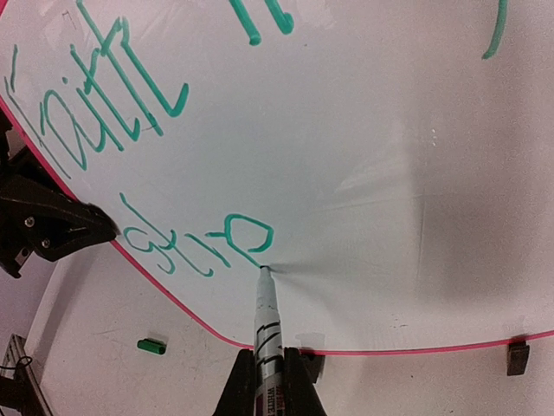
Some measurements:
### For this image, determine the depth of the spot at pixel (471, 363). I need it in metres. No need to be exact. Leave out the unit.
0.16

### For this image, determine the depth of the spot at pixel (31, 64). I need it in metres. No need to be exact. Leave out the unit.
0.09

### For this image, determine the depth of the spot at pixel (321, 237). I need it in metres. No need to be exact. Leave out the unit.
0.12

